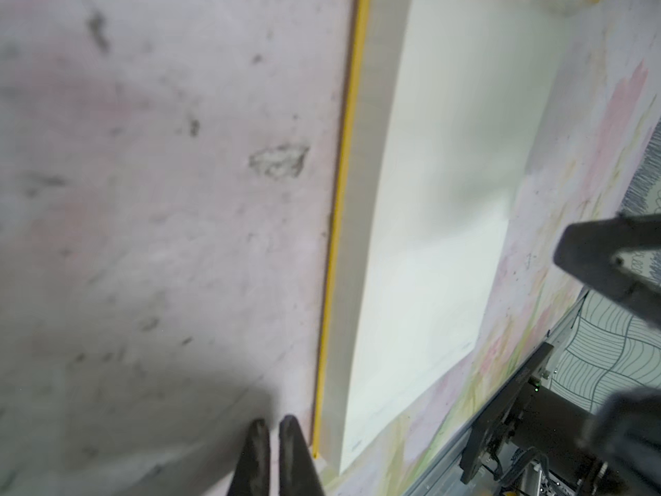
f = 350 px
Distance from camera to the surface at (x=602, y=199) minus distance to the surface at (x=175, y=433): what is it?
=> Taking the surface at (x=175, y=433) as the reference, the surface at (x=602, y=199) is farther away by 31.8 cm.
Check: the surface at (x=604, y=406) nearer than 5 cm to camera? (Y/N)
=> N.
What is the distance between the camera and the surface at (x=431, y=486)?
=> From where the picture was taken, the surface at (x=431, y=486) is about 28.5 cm away.
